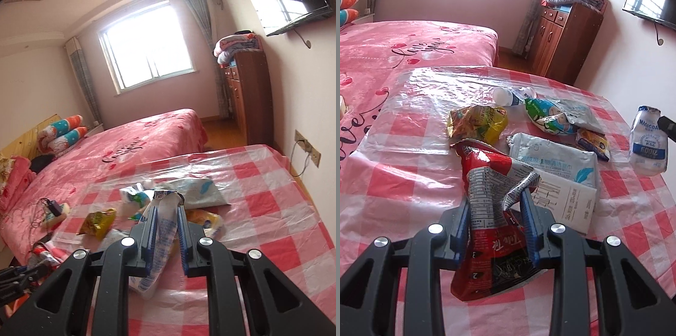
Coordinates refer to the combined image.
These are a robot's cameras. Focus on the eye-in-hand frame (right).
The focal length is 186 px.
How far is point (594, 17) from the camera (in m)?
1.125
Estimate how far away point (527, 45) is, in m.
2.260
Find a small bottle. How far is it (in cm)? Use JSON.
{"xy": [509, 95], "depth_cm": 33.5}
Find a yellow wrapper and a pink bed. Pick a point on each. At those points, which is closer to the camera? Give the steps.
Yellow wrapper: pixel (479, 124), depth ≈ 26.3 cm
Pink bed: pixel (378, 48), depth ≈ 68.4 cm
Compare the depths: 26.3 < 68.4
Closer to the camera: yellow wrapper
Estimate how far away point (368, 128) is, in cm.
36.1
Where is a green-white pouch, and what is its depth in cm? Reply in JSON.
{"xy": [545, 117], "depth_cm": 31.8}
